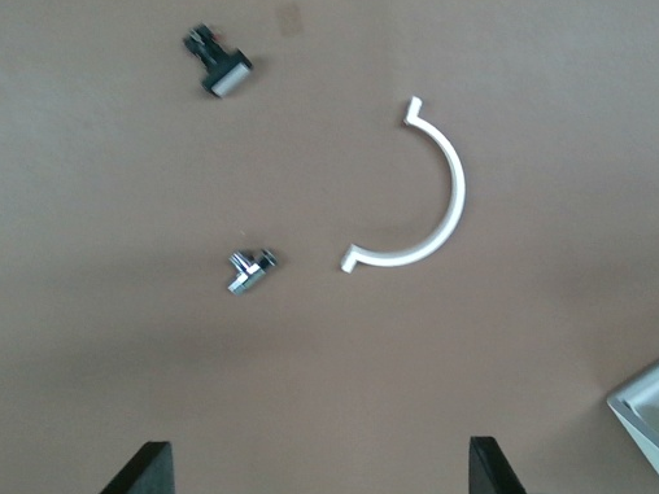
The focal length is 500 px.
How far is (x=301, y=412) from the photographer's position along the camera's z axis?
598 mm

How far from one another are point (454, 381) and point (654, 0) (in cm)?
46.0

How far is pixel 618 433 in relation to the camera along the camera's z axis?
60.0 cm

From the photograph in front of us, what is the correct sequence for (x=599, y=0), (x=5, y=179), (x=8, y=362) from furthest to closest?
1. (x=8, y=362)
2. (x=5, y=179)
3. (x=599, y=0)

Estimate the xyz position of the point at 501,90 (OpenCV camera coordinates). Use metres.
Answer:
(0.180, -0.164, 0.520)

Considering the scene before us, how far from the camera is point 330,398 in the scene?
59.4 cm

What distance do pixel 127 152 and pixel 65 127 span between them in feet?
0.218

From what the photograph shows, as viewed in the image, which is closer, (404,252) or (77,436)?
(404,252)

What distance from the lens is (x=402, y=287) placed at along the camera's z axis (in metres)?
0.565

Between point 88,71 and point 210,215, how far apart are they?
7.35 inches

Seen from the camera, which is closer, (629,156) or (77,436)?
(629,156)

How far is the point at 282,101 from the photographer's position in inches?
20.74

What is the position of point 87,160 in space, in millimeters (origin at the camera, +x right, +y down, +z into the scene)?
(-254, -91, 542)

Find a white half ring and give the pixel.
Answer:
(458, 188)

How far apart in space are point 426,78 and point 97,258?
40.3cm

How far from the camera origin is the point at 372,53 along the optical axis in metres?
0.516

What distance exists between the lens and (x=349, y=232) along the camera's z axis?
1.815 ft

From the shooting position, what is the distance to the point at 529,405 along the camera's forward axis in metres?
0.593
